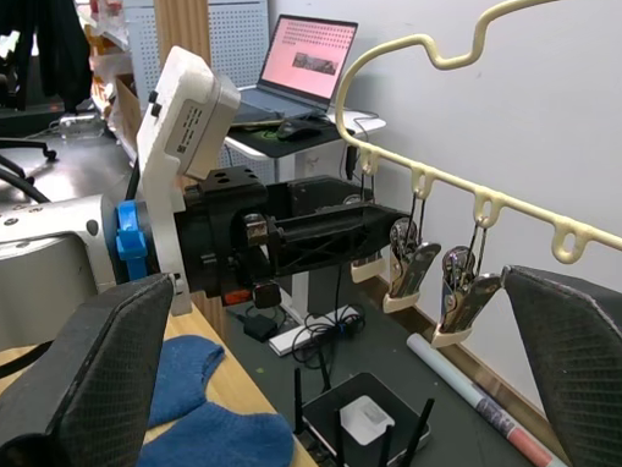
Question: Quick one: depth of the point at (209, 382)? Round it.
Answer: 45 cm.

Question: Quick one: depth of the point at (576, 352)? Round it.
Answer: 8 cm.

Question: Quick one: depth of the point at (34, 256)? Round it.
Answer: 18 cm.

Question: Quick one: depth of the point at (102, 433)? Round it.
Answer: 7 cm.

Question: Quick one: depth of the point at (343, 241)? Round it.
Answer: 22 cm.

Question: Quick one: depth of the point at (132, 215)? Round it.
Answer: 21 cm.

